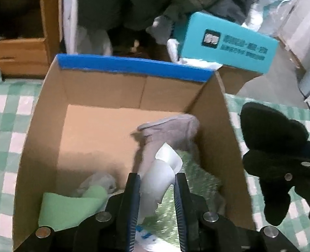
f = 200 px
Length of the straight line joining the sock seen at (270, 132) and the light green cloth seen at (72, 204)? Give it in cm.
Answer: Approximately 20.1 centimeters
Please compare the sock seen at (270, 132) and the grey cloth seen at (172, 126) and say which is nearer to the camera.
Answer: The sock
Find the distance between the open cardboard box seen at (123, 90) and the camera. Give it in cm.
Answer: Approximately 29.8 centimeters
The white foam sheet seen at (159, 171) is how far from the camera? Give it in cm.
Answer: Approximately 11.5 centimeters
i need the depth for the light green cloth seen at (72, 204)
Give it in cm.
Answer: Approximately 19.3 centimeters
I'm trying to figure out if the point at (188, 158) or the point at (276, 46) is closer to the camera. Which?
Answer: The point at (188, 158)
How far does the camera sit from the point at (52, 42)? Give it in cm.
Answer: Approximately 63.9 centimeters
